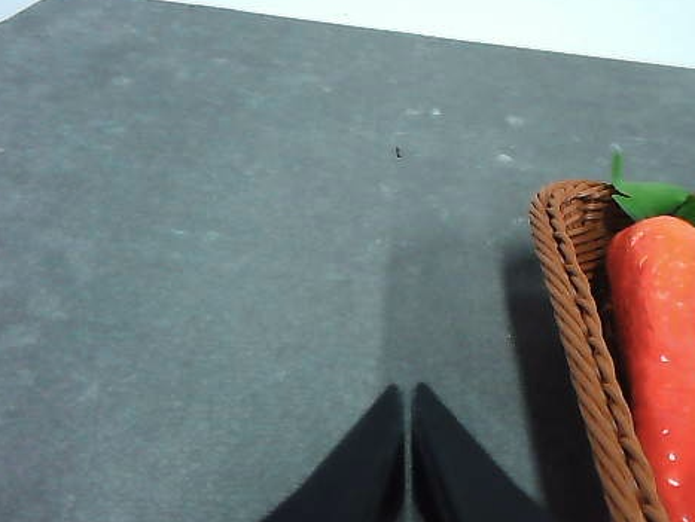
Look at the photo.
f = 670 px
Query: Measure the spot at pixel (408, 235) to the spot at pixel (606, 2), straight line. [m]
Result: 0.443 m
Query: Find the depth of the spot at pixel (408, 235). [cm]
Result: 39.0 cm
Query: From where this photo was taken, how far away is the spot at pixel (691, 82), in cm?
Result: 67.1 cm
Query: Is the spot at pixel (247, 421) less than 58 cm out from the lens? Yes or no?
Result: yes
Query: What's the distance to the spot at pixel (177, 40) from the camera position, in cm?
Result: 62.3 cm
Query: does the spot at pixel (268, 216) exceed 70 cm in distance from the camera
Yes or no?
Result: no
